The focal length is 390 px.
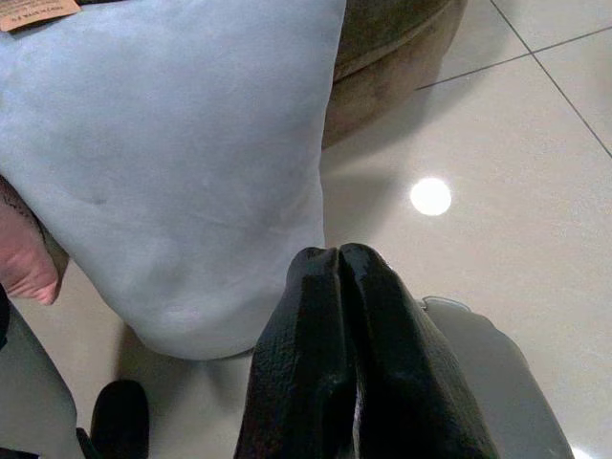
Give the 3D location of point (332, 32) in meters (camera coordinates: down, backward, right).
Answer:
(-0.109, -0.220, 0.015)

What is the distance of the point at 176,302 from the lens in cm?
31.5

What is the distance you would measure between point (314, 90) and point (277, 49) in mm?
31

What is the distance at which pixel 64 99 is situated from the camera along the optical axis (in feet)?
0.67

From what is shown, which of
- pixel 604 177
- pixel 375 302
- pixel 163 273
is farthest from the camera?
pixel 604 177

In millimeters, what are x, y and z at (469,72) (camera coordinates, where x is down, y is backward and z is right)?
(-257, -648, 274)

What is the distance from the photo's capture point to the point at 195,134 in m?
0.22

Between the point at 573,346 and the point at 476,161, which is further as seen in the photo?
the point at 476,161

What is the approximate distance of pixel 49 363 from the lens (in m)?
0.35

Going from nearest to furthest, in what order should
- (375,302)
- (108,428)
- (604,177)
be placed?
(375,302) → (108,428) → (604,177)

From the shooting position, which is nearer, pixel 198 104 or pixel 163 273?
pixel 198 104

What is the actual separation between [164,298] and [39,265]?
332mm

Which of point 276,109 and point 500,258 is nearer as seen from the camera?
point 276,109

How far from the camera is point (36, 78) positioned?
20.1cm

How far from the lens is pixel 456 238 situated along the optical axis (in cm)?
55.1

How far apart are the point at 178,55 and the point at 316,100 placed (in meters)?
0.08

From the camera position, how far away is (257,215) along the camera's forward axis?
0.27m

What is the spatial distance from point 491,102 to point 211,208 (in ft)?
1.80

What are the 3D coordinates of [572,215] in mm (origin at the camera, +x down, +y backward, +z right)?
(-15, -546, 377)

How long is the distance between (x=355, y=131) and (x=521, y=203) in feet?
0.87

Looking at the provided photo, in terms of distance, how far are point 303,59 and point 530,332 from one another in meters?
0.47

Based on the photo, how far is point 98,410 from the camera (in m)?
0.50

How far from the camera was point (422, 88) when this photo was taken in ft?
2.11
